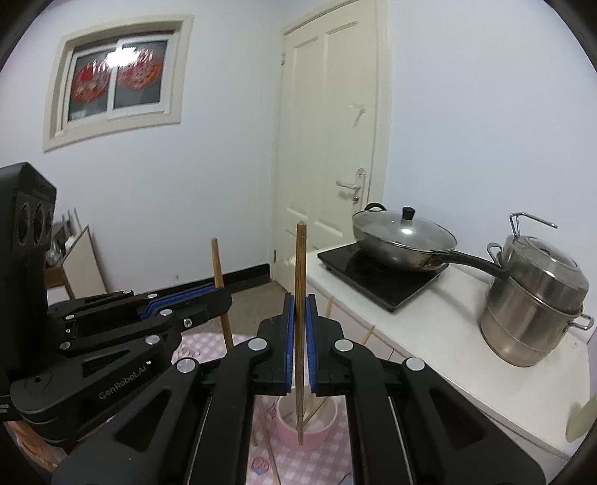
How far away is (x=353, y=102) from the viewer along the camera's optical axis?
36.42 inches

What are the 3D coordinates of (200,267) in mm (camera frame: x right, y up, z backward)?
(-752, -185, -1661)

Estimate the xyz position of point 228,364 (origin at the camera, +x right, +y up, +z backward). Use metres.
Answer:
(-0.023, -0.040, -0.066)

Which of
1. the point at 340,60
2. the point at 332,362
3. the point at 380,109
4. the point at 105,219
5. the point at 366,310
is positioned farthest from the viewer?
the point at 105,219

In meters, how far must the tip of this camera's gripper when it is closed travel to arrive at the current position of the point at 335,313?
0.447

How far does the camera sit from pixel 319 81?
106.8 centimetres

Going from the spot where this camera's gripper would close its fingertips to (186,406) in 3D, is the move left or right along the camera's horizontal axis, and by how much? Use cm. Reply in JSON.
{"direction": "left", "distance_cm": 3.4}

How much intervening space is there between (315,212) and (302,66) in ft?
3.136

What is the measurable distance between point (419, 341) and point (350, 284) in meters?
0.241

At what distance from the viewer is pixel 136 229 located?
129.2cm

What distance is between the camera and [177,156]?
50.72 inches

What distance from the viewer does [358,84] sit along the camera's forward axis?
0.866 meters

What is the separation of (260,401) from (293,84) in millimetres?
1608

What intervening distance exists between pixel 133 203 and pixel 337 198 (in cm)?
128.7

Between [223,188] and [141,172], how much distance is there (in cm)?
60.4

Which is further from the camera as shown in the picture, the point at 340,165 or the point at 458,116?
the point at 340,165

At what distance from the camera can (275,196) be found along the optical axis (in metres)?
1.714

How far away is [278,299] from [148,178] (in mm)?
1286

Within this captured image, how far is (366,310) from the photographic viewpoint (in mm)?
496

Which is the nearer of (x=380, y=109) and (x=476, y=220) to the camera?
(x=476, y=220)

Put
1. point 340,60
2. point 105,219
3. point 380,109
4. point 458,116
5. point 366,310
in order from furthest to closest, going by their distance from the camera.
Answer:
point 105,219, point 340,60, point 380,109, point 458,116, point 366,310

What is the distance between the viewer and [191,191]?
1429mm

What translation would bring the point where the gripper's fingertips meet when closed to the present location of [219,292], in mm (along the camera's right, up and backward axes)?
(-51, 5, -9)

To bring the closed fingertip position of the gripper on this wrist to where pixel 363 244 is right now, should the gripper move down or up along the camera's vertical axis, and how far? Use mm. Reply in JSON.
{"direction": "up", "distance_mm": 34}

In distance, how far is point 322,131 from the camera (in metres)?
1.150

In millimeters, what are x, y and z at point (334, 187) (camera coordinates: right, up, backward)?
(189, 294, -1176)
